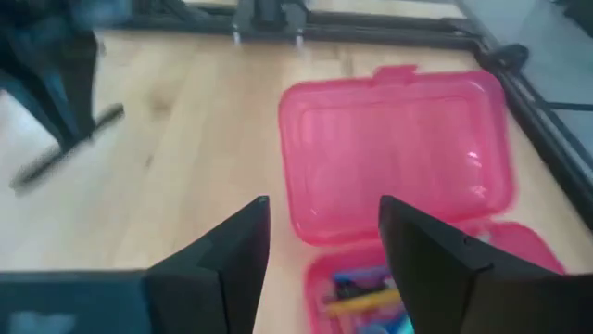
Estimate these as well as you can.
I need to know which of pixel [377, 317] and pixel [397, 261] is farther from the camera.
pixel [377, 317]

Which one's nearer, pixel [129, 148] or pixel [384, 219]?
pixel [384, 219]

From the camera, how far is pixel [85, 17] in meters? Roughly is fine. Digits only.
0.20

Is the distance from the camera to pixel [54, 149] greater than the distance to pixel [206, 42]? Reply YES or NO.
NO.

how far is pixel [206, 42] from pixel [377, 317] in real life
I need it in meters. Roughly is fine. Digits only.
0.48

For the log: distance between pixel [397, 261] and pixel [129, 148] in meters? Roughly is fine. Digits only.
0.34

